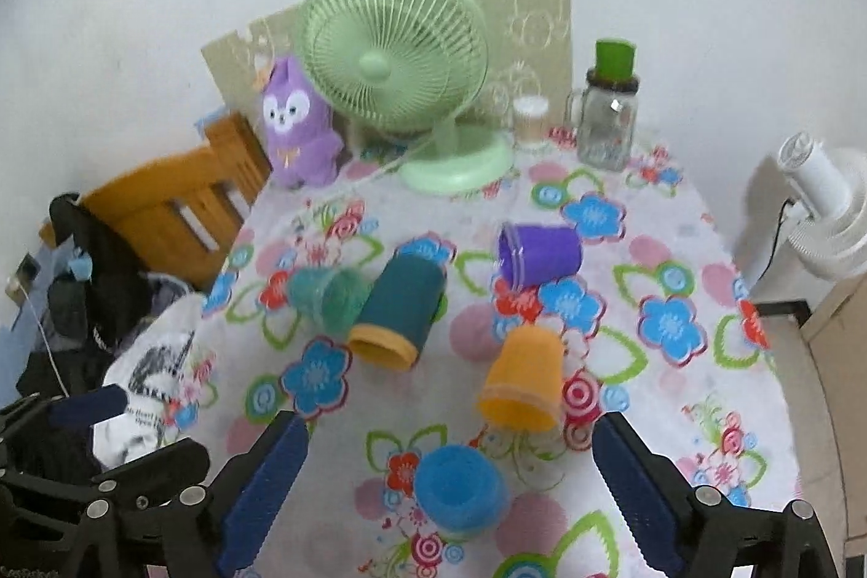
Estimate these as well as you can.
If the green fan and the purple cup at [535, 253] exchange spots in this image, where does the purple cup at [535, 253] sit relative to the green fan, left or right? Answer: left
A mislabeled point sits on the purple cup at [535, 253] although it was supposed to mark the green fan. Is the mistake an offset to the left or right? Answer: right
Which sits closer to the frame's right border: the purple plush toy or the orange cup at [521, 391]? Answer: the orange cup
Is the claim 'the purple plush toy is not on the right side of the photo' correct? Answer: yes
